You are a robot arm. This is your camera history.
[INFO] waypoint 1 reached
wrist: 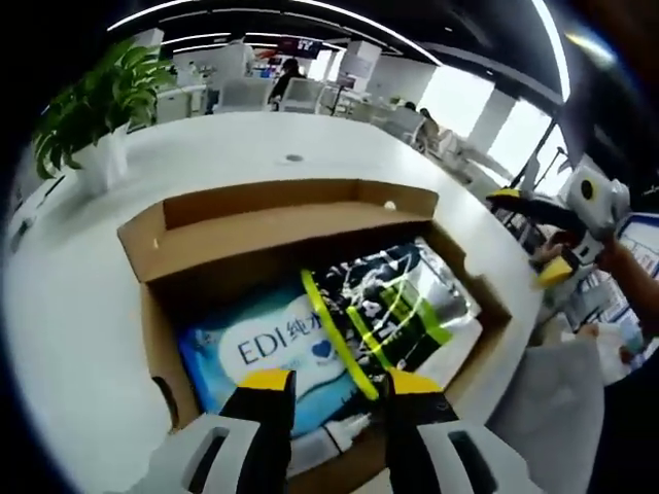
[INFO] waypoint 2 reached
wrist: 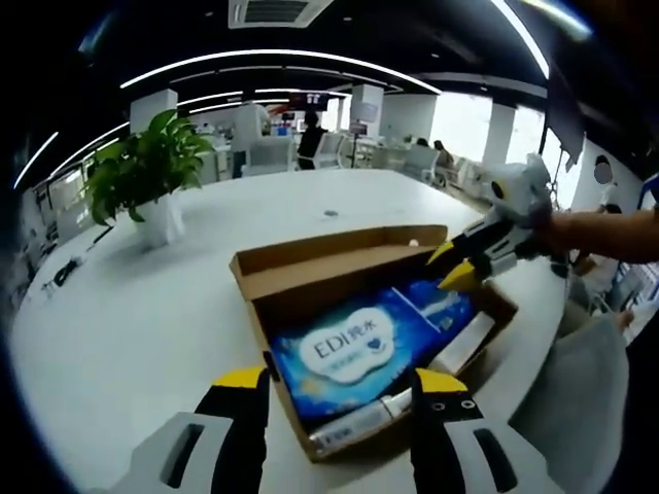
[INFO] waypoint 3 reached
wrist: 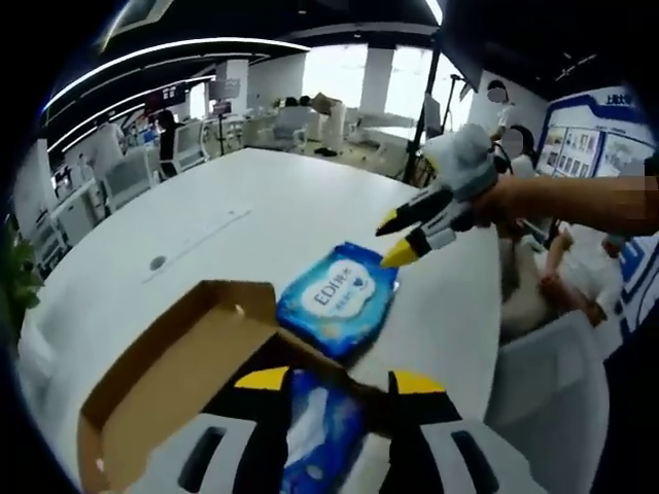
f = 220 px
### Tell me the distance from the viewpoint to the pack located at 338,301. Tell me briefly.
Depth: 270 mm.

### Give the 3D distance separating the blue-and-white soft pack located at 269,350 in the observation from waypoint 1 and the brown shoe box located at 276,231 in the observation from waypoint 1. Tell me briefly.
Just about 102 mm.

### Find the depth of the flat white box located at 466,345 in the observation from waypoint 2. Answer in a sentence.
I'd estimate 201 mm.

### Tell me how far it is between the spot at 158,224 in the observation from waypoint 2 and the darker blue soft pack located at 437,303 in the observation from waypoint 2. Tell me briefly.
About 603 mm apart.

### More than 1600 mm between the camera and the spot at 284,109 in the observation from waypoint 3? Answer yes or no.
yes

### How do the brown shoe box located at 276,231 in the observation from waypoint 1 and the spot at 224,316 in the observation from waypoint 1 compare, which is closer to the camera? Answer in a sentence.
The spot at 224,316 in the observation from waypoint 1 is closer to the camera.

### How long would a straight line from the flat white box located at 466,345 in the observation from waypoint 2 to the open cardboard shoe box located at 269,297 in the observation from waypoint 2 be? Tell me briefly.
Around 214 mm, point to point.

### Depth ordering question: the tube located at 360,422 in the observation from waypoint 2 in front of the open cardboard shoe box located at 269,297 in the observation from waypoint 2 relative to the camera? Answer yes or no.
yes

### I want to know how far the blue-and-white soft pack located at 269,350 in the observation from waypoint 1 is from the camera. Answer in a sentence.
Its depth is about 149 mm.

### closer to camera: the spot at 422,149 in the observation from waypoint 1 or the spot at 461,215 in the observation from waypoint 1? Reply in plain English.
Should be the spot at 461,215 in the observation from waypoint 1.

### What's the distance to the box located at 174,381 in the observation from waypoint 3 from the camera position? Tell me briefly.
Depth: 147 mm.

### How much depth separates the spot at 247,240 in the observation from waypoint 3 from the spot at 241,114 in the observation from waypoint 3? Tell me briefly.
2233 mm more distance.

